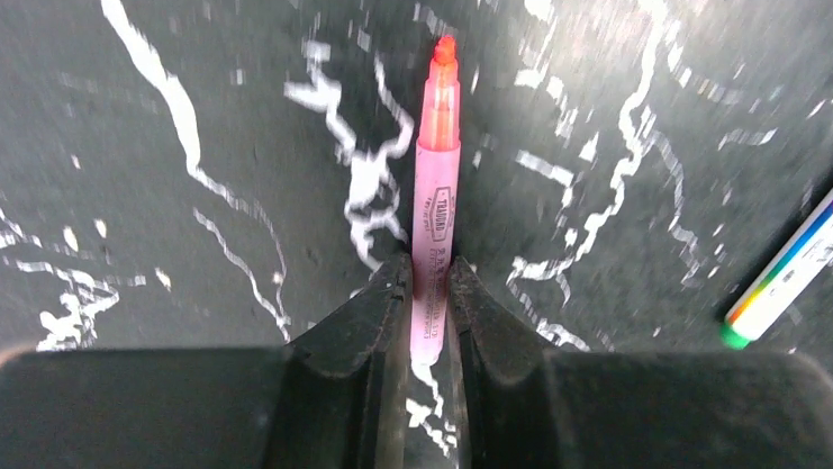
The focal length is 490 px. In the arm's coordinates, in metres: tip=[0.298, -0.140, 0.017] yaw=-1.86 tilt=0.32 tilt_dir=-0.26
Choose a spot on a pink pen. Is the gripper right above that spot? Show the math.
Pink pen: at (436, 145)
Where the gripper would land: (428, 261)
Offset right in the image ≈ 0.003 m
Offset up in the image ≈ 0.043 m
Image right, in the arm's axes = (cos(yaw), sin(yaw)) = (cos(-1.86), sin(-1.86)) = (-0.285, -0.958)
Image up, in the arm's axes = (-sin(yaw), cos(yaw)) = (0.958, -0.285)
Move = offset right · image right + offset up · image up = 0.003 · (-0.285, -0.958) + 0.043 · (0.958, -0.285) = (0.040, -0.015) m
Goal = tip + move = (0.298, -0.140) + (0.040, -0.015) = (0.338, -0.155) m
Distance to move = √(0.040² + (-0.015)²) = 0.043 m
Lined up (within 0.02 m)? 0.043 ≥ 0.02, so no
